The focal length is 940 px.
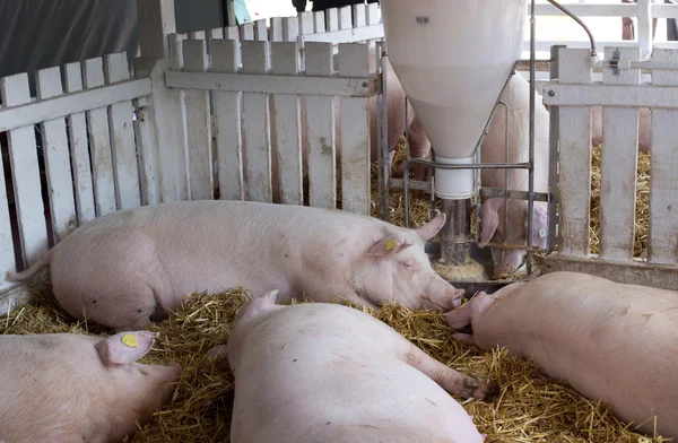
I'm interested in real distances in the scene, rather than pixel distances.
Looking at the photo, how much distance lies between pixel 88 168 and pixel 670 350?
10.8 feet

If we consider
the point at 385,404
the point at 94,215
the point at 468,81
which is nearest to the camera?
the point at 385,404

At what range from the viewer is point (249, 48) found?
541 cm

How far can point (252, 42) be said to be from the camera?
5.38 metres

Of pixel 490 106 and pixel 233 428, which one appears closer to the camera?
pixel 233 428

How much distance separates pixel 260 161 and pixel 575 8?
4101mm

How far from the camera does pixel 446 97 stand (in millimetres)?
4469

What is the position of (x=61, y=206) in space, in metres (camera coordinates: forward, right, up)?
(5.04, -1.48, 0.08)

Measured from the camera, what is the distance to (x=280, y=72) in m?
5.29

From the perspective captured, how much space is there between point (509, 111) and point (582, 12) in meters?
2.96

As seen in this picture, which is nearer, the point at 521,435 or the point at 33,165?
the point at 521,435

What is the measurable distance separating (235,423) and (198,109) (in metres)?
3.05

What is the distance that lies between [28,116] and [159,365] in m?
1.67

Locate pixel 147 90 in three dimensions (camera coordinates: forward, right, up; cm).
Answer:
(556, -113, 77)

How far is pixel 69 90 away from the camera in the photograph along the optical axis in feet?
16.6

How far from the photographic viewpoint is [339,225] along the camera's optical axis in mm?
4699

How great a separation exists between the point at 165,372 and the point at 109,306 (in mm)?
985

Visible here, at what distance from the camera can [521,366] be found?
3775 millimetres

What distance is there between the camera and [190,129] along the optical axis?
5.70 meters

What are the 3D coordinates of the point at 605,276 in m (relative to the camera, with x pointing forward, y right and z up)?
(4.81, 1.36, -0.28)

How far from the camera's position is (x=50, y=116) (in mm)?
4891

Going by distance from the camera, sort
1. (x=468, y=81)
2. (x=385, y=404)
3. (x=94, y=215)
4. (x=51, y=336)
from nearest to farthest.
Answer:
(x=385, y=404) → (x=51, y=336) → (x=468, y=81) → (x=94, y=215)
